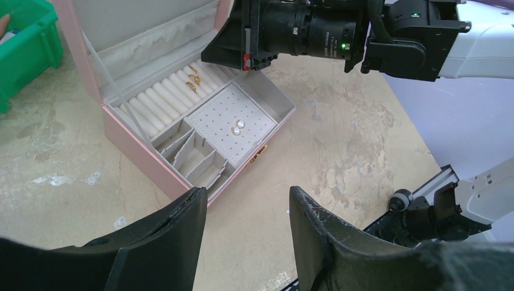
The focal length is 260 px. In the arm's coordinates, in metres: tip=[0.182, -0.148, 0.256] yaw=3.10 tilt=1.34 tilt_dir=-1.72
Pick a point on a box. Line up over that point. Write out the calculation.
Box: pixel (172, 127)
Where the gripper would land: (174, 245)
Error right in the image ≈ -0.034 m
Error up in the image ≈ 0.131 m
Image right, in the arm's axes = (cos(yaw), sin(yaw)) = (cos(3.10), sin(3.10)) = (-0.999, 0.042)
Image up, in the arm's axes = (-sin(yaw), cos(yaw)) = (-0.042, -0.999)
Move = error right · image right + error up · image up = -0.034 · (-0.999, 0.042) + 0.131 · (-0.042, -0.999) = (0.028, -0.132) m
Goal = tip + move = (0.182, -0.148) + (0.028, -0.132) = (0.210, -0.280) m
Length of the move = √(0.028² + (-0.132)²) = 0.135 m
Lined up before moving (within 0.02 m)? 0.135 ≥ 0.02, so no
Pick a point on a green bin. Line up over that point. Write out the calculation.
Green bin: pixel (31, 51)
Where the gripper would land: (174, 245)
Error right in the image ≈ -0.209 m
Error up in the image ≈ 0.202 m
Image right, in the arm's axes = (cos(yaw), sin(yaw)) = (cos(3.10), sin(3.10)) = (-0.999, 0.042)
Image up, in the arm's axes = (-sin(yaw), cos(yaw)) = (-0.042, -0.999)
Move = error right · image right + error up · image up = -0.209 · (-0.999, 0.042) + 0.202 · (-0.042, -0.999) = (0.200, -0.211) m
Goal = tip + move = (0.182, -0.148) + (0.200, -0.211) = (0.382, -0.359) m
Length of the move = √(0.200² + (-0.211)²) = 0.291 m
Lined up before moving (within 0.02 m)? 0.291 ≥ 0.02, so no
